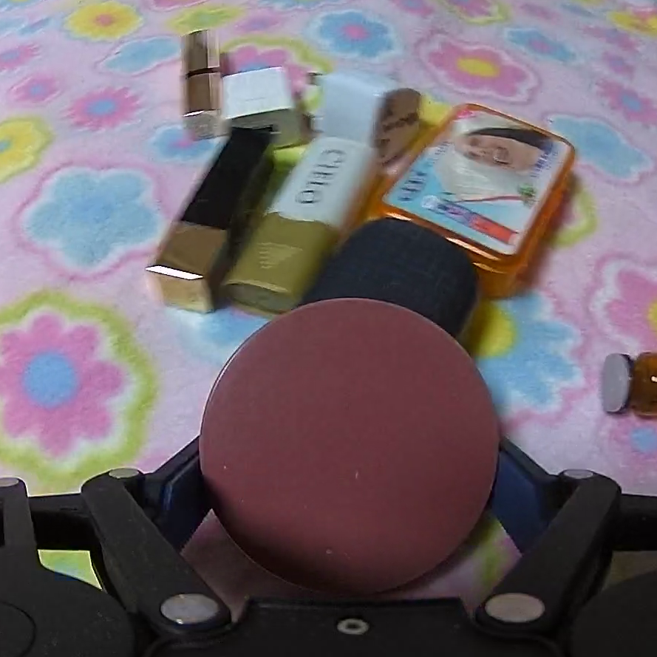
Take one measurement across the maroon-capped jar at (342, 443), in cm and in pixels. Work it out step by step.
Actual size ≈ 6.9 cm
Endpoints: (202, 421), (496, 469)
Size in the image = sqrt((496 - 202)^2 + (469 - 421)^2) = 298 px
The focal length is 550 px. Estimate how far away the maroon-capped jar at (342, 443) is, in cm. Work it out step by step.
Depth = focal length * actual size / size in the image = 550 * 6.9 / 298 = 12.7 cm
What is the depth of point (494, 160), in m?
0.204
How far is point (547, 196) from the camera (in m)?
0.196
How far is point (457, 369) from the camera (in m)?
0.126
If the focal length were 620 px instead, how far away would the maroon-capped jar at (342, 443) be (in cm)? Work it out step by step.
Depth = focal length * actual size / size in the image = 620 * 6.9 / 298 = 14.4 cm
